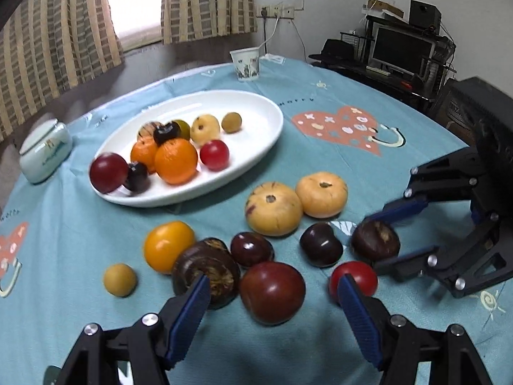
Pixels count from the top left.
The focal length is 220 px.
Looking at this photo, is the paper cup or the orange fruit farther from where the picture was taken? Use a full sentence. Of the paper cup and the orange fruit, the one with the larger depth is the paper cup.
Judging by the image, how wide do you think the dark red plum is? Round it. Use a full sentence. The estimated width of the dark red plum is 4 cm.
the dark red plum vs the white oval plate, which is further away
Use a full sentence. Ranking the dark red plum and the white oval plate by depth, the farther comes out as the white oval plate.
